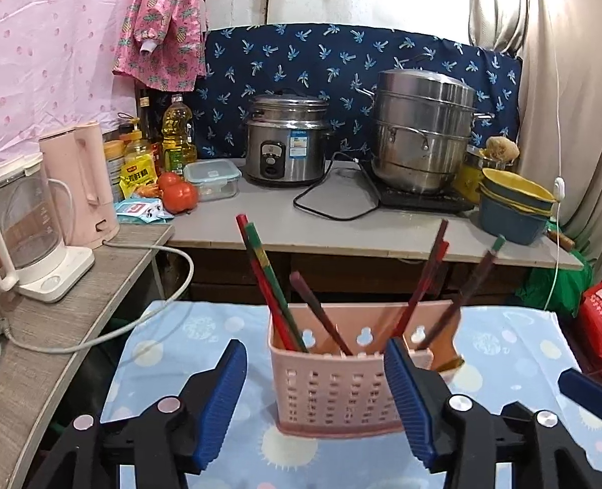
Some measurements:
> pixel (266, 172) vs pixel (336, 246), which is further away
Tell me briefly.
From the camera's viewpoint, the farther of pixel (266, 172) and pixel (336, 246) is pixel (266, 172).
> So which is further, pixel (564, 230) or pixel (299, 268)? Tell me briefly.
Comparing pixel (564, 230) with pixel (299, 268), the object at greater depth is pixel (564, 230).
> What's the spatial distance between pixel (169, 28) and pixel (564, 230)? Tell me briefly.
The direct distance between pixel (169, 28) and pixel (564, 230) works out to 67.8 inches.
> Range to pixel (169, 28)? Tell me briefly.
The camera is separated from pixel (169, 28) by 29.8 inches.
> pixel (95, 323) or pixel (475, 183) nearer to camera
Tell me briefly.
Comparing pixel (95, 323) and pixel (475, 183), the smaller distance from the camera belongs to pixel (95, 323).
